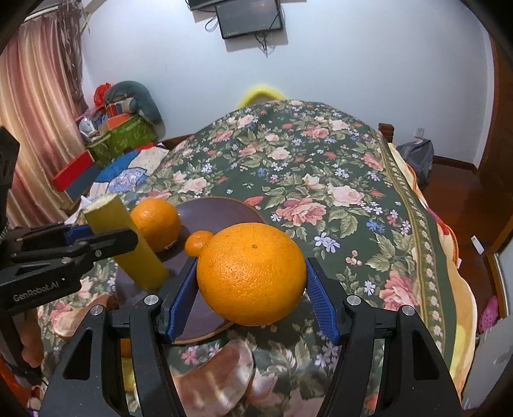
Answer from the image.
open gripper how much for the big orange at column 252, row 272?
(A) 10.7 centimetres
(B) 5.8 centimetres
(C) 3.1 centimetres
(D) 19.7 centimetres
(B) 5.8 centimetres
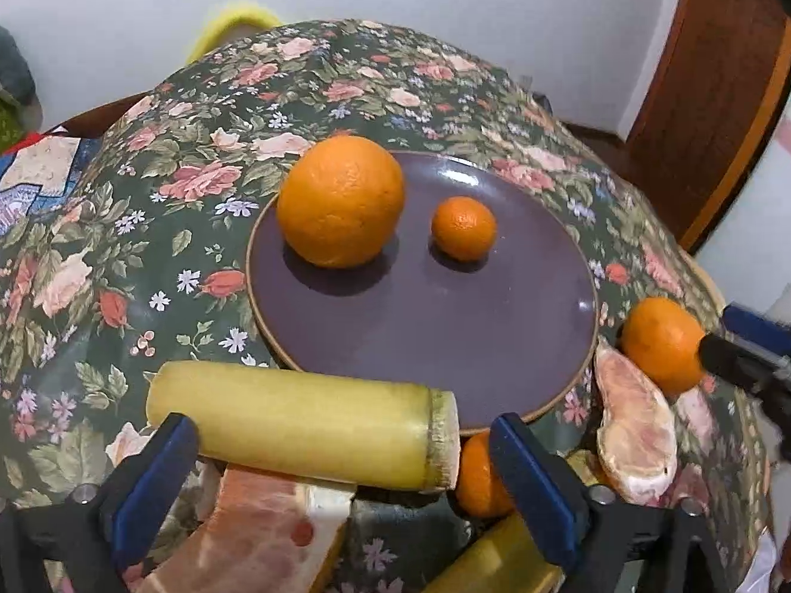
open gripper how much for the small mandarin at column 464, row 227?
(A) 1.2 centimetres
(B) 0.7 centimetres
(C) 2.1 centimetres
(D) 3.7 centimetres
(D) 3.7 centimetres
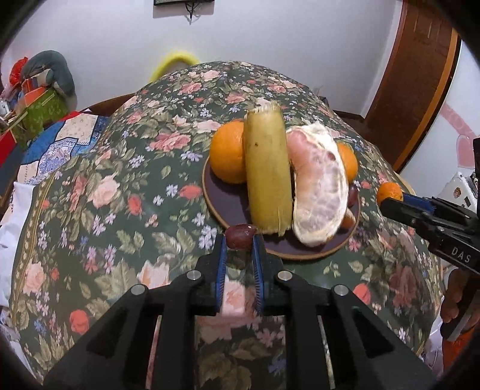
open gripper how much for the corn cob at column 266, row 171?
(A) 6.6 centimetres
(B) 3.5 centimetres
(B) 3.5 centimetres
